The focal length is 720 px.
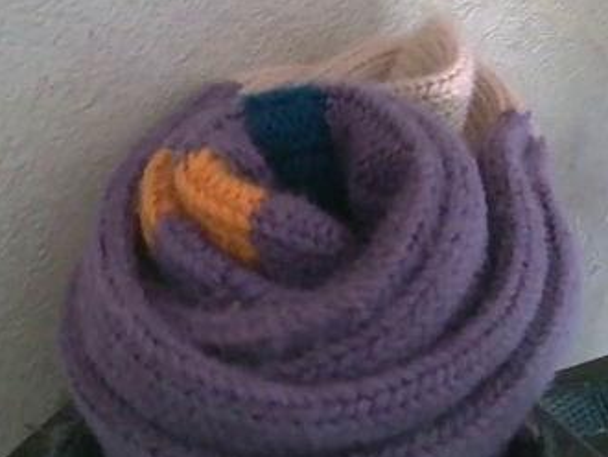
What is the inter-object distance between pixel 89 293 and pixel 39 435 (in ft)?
0.050

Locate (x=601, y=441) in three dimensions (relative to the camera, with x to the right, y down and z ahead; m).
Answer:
(0.044, 0.031, 0.110)

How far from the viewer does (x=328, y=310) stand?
6.4cm

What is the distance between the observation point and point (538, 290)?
7.1 cm

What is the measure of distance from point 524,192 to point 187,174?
0.117 ft

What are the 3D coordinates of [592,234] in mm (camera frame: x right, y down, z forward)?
(72, 1, 182)

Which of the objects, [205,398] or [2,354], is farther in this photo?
[2,354]

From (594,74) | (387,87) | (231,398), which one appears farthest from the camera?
(594,74)

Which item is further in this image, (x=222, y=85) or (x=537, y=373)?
(x=222, y=85)

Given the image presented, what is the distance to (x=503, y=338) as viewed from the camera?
0.068 m

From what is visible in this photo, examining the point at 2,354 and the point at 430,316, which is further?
the point at 2,354

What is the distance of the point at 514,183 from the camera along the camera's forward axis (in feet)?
0.254

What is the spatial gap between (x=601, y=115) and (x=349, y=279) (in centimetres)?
12.9

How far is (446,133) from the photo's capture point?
7.6 centimetres

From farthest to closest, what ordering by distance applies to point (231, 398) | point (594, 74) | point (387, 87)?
point (594, 74) > point (387, 87) > point (231, 398)

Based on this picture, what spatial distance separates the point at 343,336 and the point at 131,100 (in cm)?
4.5

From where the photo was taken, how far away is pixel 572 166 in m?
0.168

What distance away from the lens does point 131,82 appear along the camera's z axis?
0.090 m

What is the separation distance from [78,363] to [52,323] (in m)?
0.023

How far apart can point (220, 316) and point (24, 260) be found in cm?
3.3

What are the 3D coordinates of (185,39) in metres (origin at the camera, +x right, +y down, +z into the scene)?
(-0.016, -0.025, 0.094)

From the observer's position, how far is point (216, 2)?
0.095 metres

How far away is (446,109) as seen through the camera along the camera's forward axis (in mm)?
83
